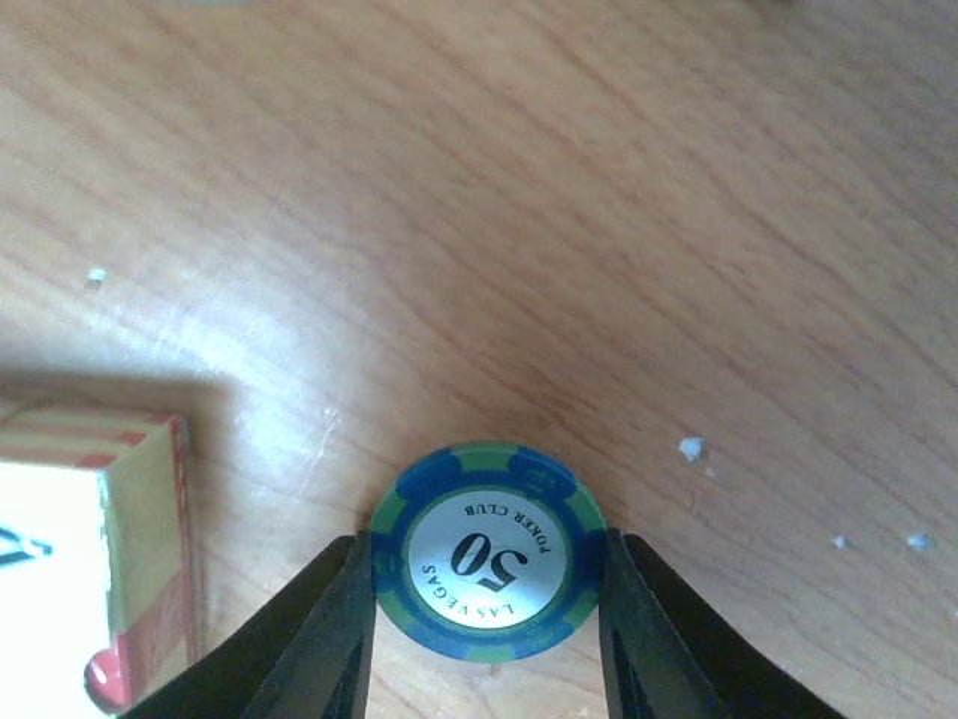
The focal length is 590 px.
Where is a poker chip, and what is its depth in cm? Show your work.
Location: (490, 532)
Endpoints: (488, 442), (488, 662)
Size in the image = 662 - 442 = 220 px
Physical size ~ 3.6 cm
Distance = focal length * physical size / size in the image = 590 * 3.6 / 220 = 9.7 cm
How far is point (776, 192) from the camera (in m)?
0.082
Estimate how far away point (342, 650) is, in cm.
6.6
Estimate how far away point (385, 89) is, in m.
0.080
